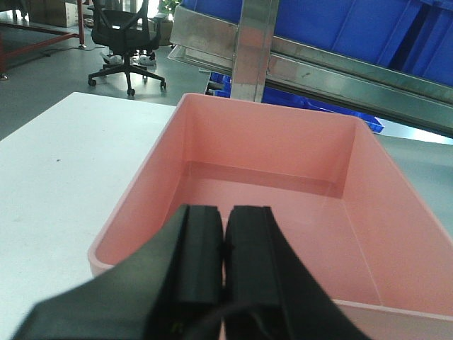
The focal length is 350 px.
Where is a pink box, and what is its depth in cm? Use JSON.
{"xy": [283, 163], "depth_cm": 49.8}
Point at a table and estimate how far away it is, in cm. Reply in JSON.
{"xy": [64, 163], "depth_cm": 47.8}
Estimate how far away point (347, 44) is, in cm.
70.2
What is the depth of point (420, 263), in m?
0.29
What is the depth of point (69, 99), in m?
0.69
